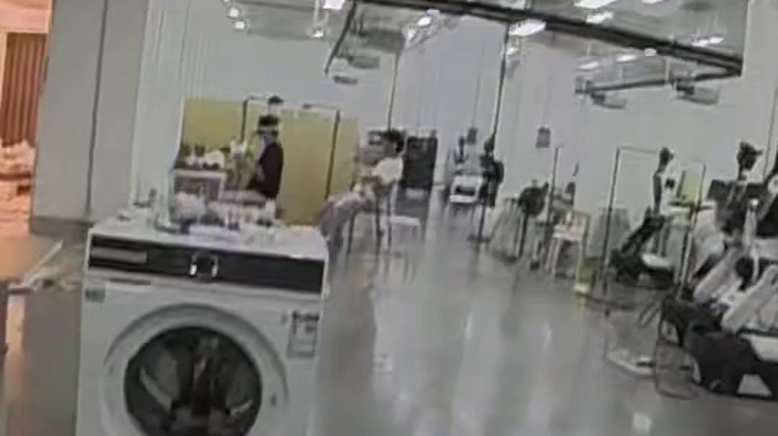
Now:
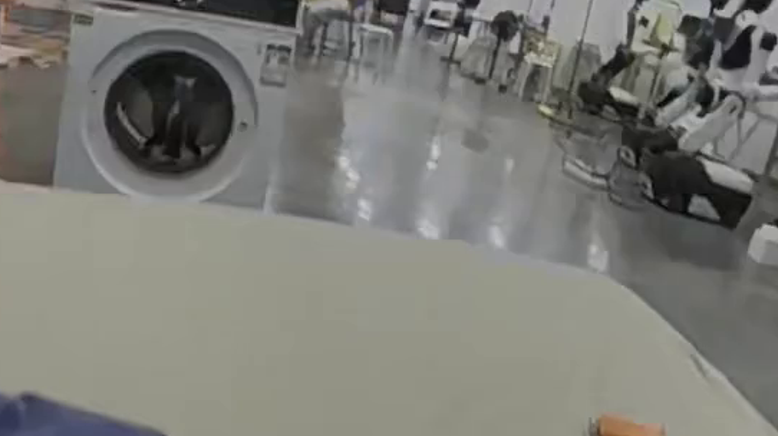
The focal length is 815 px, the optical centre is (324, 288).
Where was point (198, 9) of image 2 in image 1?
[216, 280]
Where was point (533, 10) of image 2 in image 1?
[557, 179]
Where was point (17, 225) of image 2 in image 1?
out of view
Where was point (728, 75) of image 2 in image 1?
[766, 244]
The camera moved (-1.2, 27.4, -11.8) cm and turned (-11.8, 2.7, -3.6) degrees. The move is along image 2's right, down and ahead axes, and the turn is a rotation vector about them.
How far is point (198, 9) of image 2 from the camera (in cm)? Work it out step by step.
In image 1: (216, 280)
Lens distortion: too large to triangulate
Depth by eye ≈ 197.2 cm
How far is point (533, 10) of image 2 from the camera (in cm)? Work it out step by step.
In image 1: (557, 179)
Lens distortion: too large to triangulate
Depth by eye ≈ 753.5 cm
